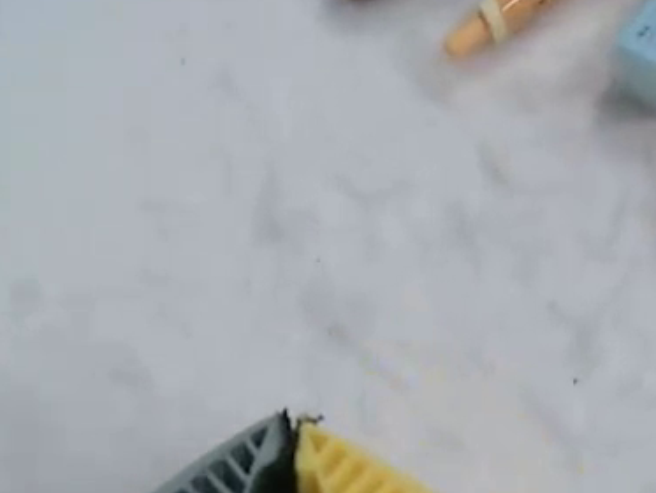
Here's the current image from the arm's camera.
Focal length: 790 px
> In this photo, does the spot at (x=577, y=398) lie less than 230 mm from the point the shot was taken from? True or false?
true
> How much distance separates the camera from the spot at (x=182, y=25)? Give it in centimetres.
roughly 23.3 cm
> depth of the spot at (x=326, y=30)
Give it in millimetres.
roughly 215 mm
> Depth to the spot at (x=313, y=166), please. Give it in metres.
roughly 0.199 m
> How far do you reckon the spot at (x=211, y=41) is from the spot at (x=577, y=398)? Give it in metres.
roughly 0.139 m
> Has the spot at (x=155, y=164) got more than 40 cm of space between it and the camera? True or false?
false
